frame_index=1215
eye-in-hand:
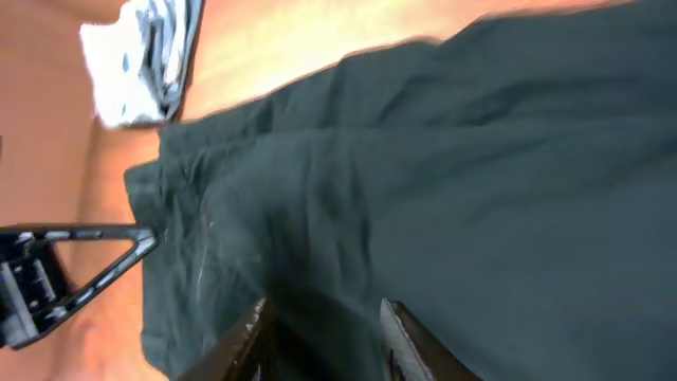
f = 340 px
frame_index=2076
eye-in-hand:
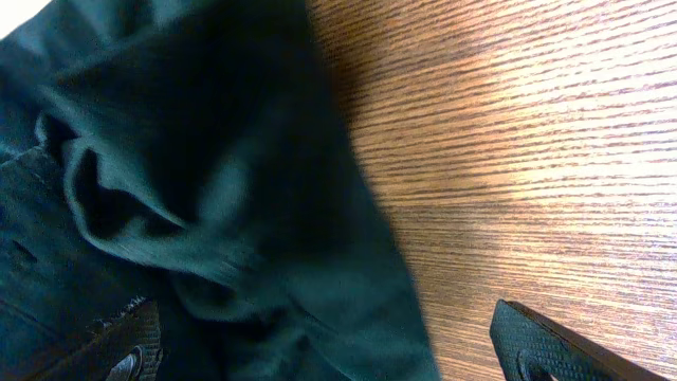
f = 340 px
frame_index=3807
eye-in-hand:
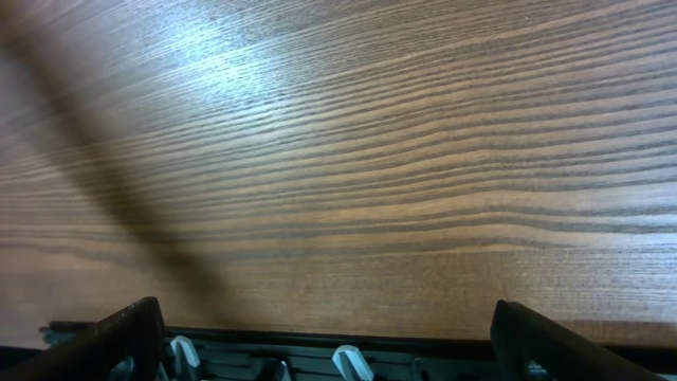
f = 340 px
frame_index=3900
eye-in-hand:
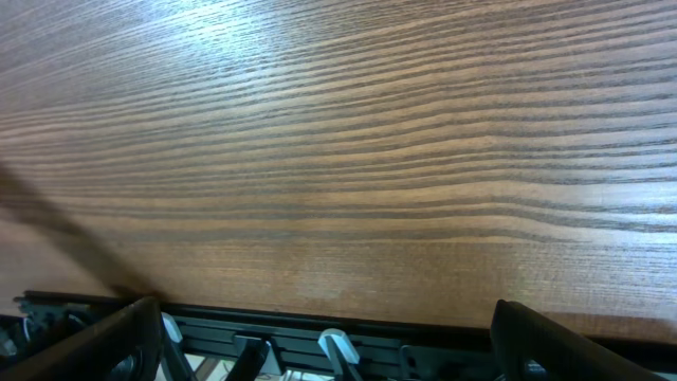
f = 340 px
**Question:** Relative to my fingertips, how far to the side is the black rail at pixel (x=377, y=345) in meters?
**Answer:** 0.035 metres right

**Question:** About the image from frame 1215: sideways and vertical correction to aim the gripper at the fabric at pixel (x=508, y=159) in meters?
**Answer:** 0.086 metres right; 0.014 metres up

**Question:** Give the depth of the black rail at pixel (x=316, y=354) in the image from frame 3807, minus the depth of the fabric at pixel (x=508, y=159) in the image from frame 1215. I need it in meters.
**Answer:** 0.156 metres

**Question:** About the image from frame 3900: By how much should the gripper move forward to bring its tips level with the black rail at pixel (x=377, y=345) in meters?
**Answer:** 0.142 metres

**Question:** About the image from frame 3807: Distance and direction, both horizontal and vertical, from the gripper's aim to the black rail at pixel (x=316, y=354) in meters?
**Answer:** 0.018 metres left; 0.208 metres down

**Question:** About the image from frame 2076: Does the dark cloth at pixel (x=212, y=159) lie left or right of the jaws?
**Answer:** Left

